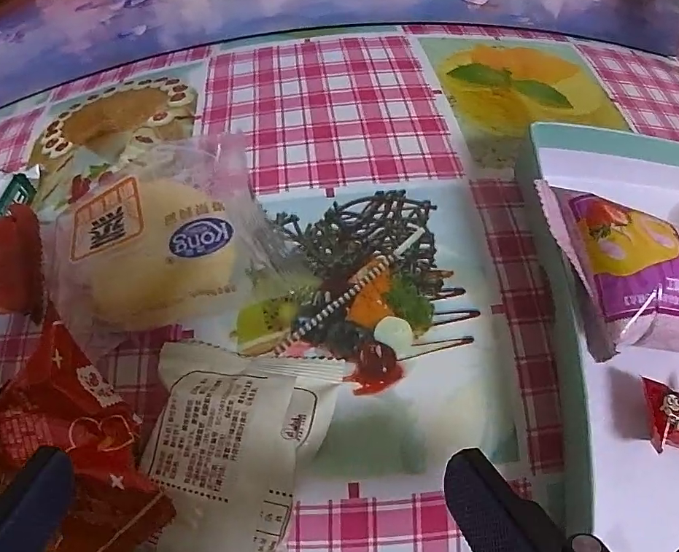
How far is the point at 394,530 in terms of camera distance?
12.5 cm

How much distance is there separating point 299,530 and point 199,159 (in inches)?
5.04

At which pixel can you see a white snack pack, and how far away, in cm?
(233, 460), 12.0 cm

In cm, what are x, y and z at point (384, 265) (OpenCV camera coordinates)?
(1.7, -0.4, 17.1)

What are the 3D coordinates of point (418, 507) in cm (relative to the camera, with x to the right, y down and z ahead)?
(2.8, 7.2, 12.8)

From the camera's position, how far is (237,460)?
120 millimetres

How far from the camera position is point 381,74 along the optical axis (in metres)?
0.229

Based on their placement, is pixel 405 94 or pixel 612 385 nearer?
pixel 612 385

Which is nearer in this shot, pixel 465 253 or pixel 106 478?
pixel 106 478

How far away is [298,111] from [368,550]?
0.194 m

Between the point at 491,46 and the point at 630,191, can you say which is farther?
the point at 491,46

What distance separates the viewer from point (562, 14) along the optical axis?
24.3 centimetres

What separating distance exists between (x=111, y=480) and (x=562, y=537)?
0.344 feet

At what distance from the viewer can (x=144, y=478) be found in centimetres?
9.6

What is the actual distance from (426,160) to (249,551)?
0.169 metres

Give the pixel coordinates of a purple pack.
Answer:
(656, 284)

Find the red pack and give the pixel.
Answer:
[73, 446]

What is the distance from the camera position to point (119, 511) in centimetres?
9.5

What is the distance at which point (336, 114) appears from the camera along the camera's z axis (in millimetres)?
213

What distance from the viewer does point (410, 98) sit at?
217 mm
